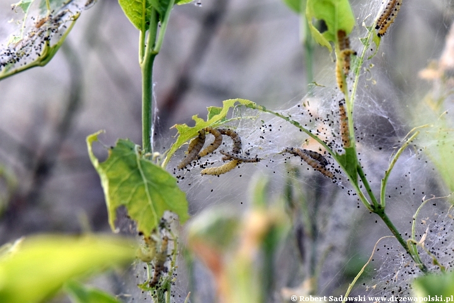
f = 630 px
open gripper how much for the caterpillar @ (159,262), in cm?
Just about 0.4 centimeters.
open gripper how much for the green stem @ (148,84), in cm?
Just about 0.4 centimeters.
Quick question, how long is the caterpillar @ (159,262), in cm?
2.0 centimeters.
